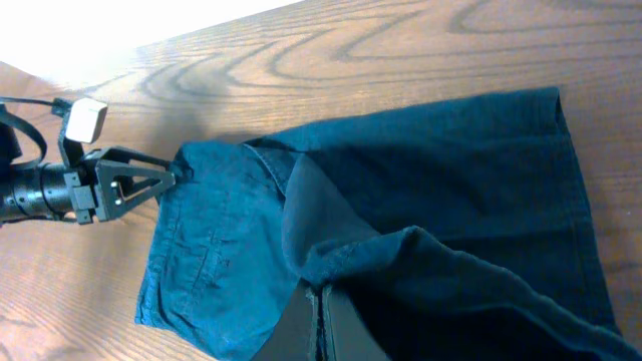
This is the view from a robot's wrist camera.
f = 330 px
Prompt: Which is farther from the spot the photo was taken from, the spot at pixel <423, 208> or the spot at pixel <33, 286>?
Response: spot at pixel <33, 286>

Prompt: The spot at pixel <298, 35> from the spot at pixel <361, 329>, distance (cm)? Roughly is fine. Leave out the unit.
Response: 45

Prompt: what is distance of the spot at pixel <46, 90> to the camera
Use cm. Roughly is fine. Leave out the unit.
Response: 78

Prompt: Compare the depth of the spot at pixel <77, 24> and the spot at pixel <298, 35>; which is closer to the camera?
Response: spot at pixel <298, 35>

